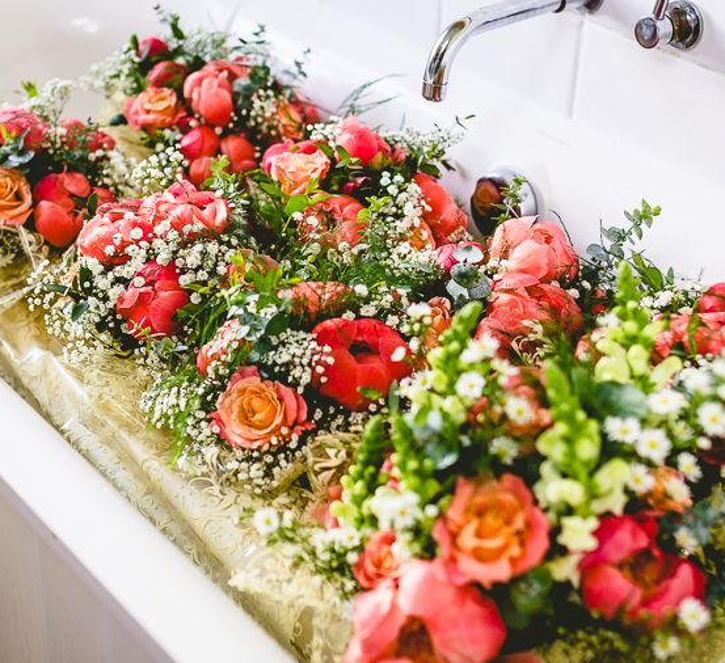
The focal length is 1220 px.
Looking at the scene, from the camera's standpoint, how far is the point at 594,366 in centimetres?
101

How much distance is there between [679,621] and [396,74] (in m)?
1.07

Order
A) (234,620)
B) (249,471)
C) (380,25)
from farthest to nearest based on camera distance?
(380,25) → (249,471) → (234,620)

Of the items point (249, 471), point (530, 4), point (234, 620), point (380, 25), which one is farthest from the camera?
point (380, 25)

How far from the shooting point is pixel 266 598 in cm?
106

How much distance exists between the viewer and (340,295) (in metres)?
1.22

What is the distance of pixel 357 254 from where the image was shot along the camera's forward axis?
1.32 meters

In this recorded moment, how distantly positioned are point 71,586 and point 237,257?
1.21 feet

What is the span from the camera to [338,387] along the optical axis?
3.82 feet

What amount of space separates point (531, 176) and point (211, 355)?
2.02 ft

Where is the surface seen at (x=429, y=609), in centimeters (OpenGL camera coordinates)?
(5, -19, -84)

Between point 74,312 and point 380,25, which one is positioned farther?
point 380,25

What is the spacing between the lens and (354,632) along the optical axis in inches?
34.8

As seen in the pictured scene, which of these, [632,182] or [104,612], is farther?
[632,182]

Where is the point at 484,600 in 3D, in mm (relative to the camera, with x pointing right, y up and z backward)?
(85, -189, -860)

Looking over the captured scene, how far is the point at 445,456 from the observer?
0.88 meters

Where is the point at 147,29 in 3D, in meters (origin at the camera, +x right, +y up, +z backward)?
(-0.38, 0.53, -2.12)

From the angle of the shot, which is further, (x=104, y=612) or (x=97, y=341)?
(x=97, y=341)

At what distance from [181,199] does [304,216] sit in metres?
0.14

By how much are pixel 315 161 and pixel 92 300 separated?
1.09ft

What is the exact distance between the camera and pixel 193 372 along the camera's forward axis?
1217 millimetres

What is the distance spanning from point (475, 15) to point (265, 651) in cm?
84

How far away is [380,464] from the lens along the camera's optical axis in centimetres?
98
